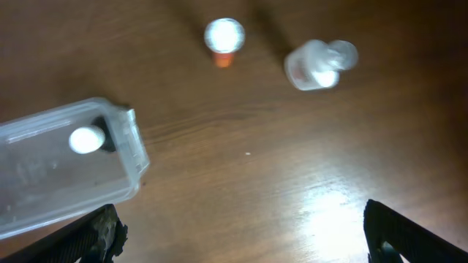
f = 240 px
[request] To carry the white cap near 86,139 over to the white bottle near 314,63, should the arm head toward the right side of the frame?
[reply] Yes
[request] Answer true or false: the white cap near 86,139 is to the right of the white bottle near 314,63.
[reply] False
